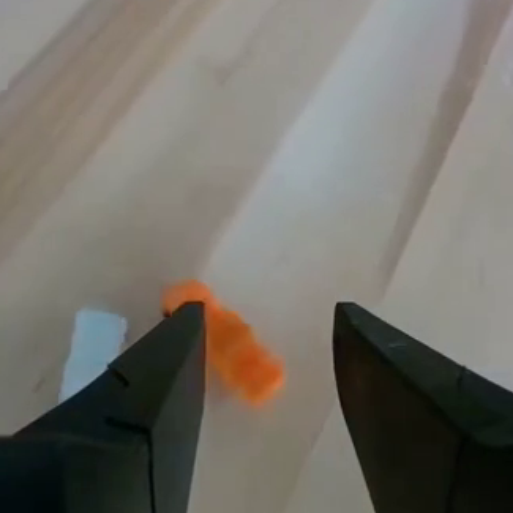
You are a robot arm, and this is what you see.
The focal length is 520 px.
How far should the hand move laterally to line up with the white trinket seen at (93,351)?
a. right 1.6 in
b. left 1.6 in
b.
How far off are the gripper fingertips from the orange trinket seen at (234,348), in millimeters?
20 mm.
